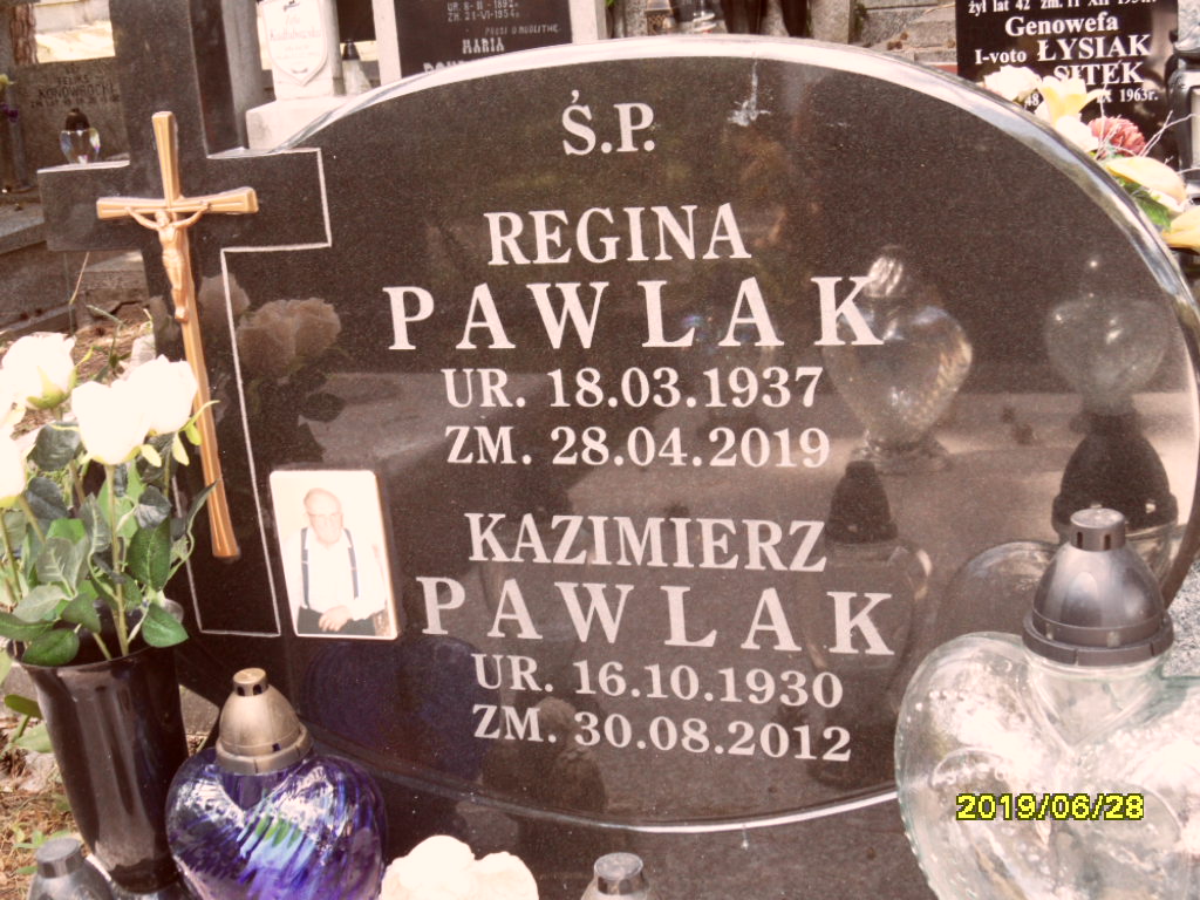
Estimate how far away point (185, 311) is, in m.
1.41
